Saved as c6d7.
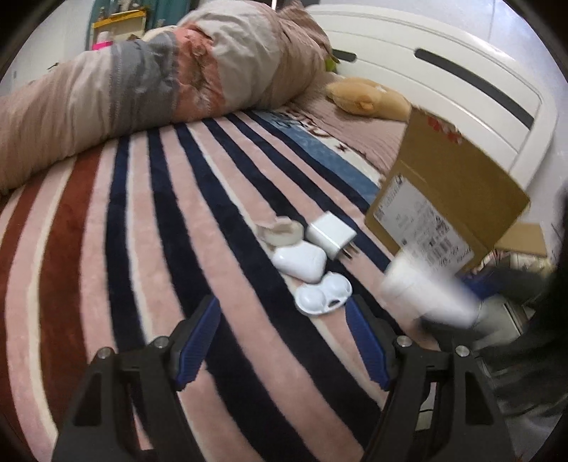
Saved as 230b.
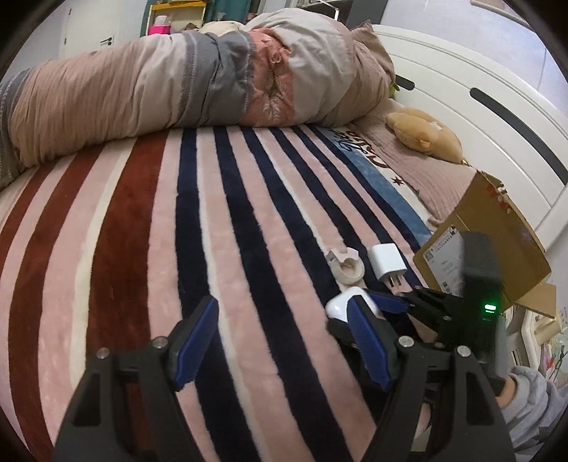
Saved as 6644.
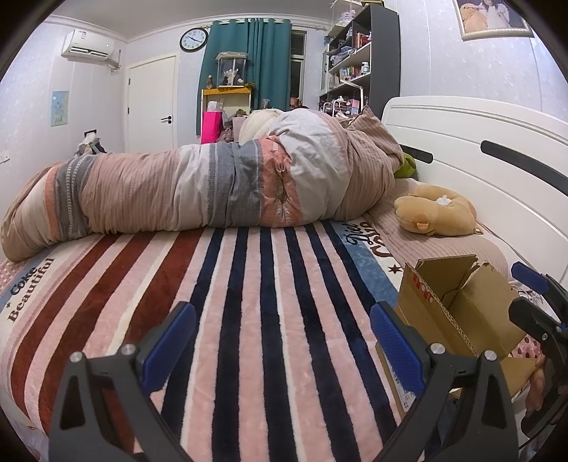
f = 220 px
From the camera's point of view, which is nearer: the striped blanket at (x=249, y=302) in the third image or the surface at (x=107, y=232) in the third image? Closer: the striped blanket at (x=249, y=302) in the third image
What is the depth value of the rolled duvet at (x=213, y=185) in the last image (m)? About 0.552 metres.
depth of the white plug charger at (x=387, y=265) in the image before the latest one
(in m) About 0.252 metres from the camera.
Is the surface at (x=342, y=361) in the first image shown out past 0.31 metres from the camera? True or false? false
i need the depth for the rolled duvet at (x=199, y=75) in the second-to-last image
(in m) 0.315 metres from the camera.
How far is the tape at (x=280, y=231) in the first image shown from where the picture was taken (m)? Close to 0.229 metres.
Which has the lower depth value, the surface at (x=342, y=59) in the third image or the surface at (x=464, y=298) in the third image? Should be the surface at (x=464, y=298) in the third image.
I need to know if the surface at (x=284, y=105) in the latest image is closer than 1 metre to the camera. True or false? false
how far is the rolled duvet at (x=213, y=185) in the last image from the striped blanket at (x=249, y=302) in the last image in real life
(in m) About 0.331 metres, straight-line.
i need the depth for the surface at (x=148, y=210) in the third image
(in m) It's roughly 0.519 metres from the lens.
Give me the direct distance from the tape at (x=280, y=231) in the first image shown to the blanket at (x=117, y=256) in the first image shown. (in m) Around 0.181 metres.
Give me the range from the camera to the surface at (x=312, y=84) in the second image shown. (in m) I'd say 0.408 metres.
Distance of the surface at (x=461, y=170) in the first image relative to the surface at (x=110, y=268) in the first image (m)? Roughly 0.360 metres in a straight line.
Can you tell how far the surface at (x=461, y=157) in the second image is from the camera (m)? Around 0.486 metres.
